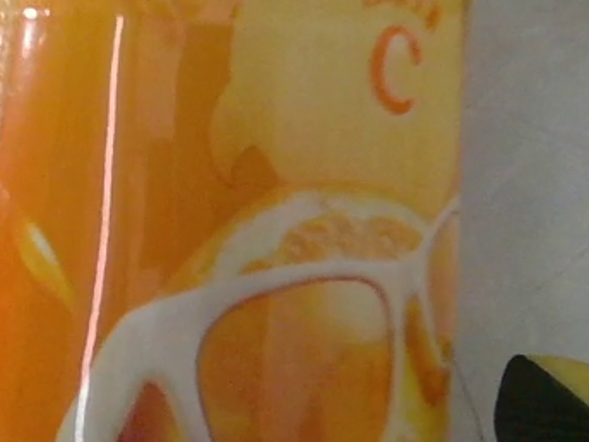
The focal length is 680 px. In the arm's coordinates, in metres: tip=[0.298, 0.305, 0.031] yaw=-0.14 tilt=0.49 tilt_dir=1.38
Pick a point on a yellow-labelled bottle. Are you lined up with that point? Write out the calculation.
Yellow-labelled bottle: pixel (214, 143)
Spot straight below the gripper: (216, 396)
Error right in the picture ≈ -0.001 m
Error up in the picture ≈ 0.034 m
Picture right, in the arm's axes = (cos(yaw), sin(yaw)) = (cos(-0.14), sin(-0.14)) = (0.990, -0.140)
Picture up, in the arm's axes = (-sin(yaw), cos(yaw)) = (0.140, 0.990)
Move = error right × picture right + error up × picture up = -0.001 × (0.990, -0.140) + 0.034 × (0.140, 0.990) = (0.004, 0.034) m
Goal = tip + move = (0.298, 0.305) + (0.004, 0.034) = (0.302, 0.339) m
Distance to move = √(0.004² + 0.034²) = 0.034 m
Lined up (within 0.02 m)? 0.034 ≥ 0.02, so no
